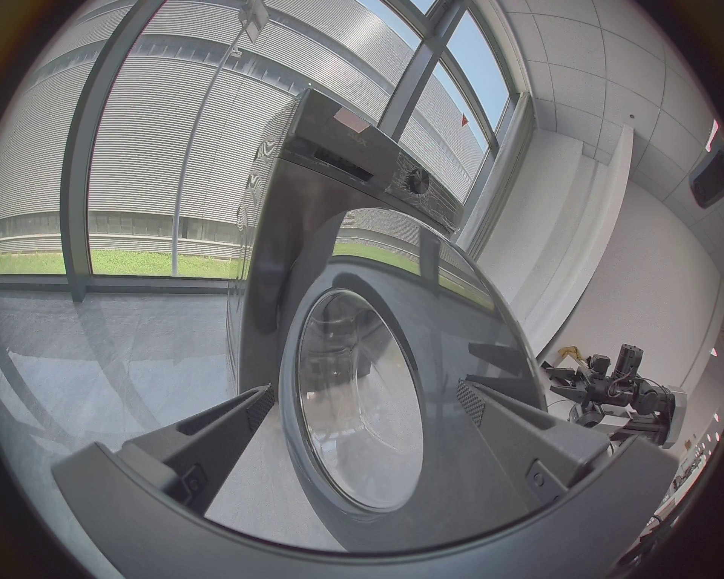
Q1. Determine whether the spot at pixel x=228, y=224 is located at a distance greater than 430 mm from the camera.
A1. yes

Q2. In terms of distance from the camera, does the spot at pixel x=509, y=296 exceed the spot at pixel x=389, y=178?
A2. yes

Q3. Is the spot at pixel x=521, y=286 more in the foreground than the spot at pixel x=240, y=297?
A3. no

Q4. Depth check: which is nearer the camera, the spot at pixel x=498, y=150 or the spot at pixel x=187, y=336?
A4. the spot at pixel x=187, y=336

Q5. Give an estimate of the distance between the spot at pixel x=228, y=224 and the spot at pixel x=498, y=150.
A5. 2633 mm

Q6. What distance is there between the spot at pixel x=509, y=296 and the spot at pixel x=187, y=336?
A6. 3129 mm

